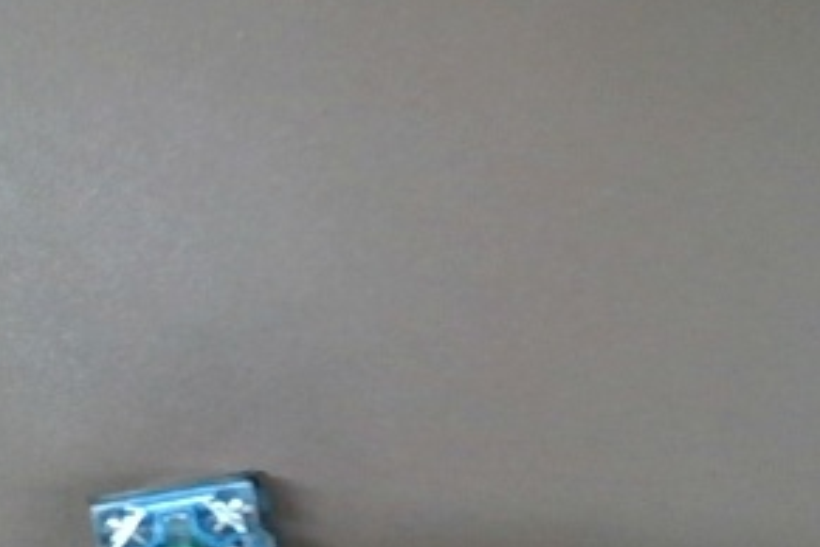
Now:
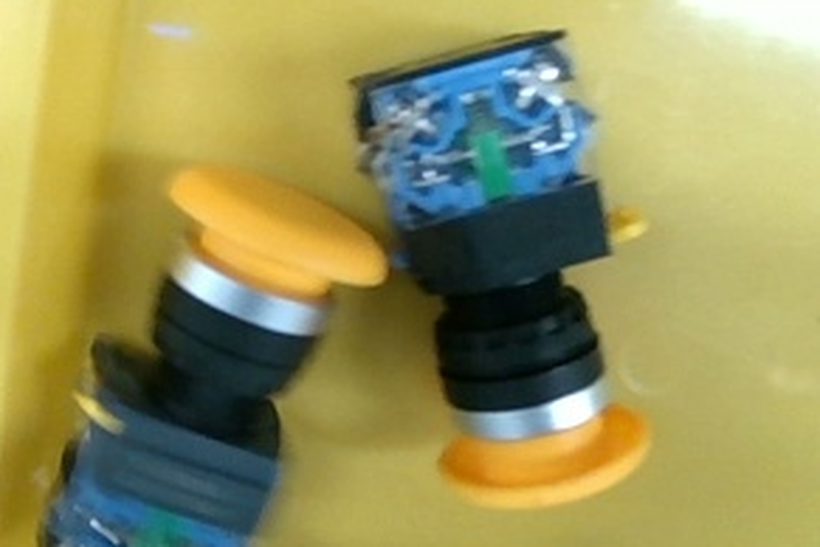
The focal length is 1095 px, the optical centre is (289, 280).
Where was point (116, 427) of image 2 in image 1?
out of view
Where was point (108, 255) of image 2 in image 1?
out of view
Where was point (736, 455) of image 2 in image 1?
out of view
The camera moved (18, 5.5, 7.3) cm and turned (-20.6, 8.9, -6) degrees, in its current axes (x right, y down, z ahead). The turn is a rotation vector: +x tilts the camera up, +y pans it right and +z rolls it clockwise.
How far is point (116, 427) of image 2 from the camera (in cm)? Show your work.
Same point in image 1: out of view, so can't triangulate
Depth by eye ≈ 18.5 cm
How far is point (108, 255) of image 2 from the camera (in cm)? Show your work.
Same point in image 1: out of view, so can't triangulate
Depth by eye ≈ 20.7 cm
